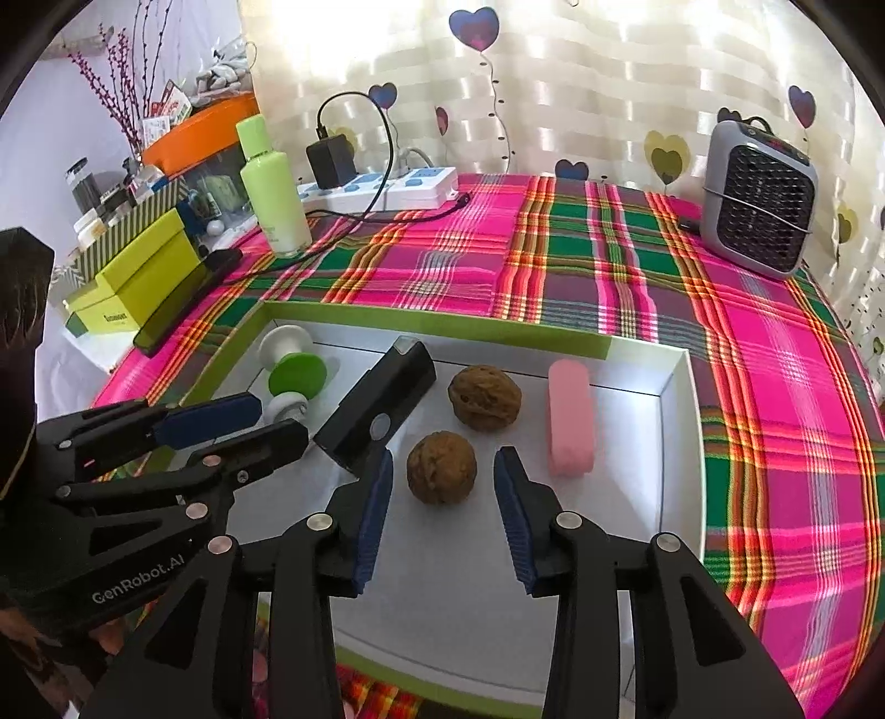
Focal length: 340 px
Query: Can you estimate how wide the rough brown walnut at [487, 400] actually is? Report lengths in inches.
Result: approx. 1.2 in
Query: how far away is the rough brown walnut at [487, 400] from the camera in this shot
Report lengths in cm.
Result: approx. 13.5 cm
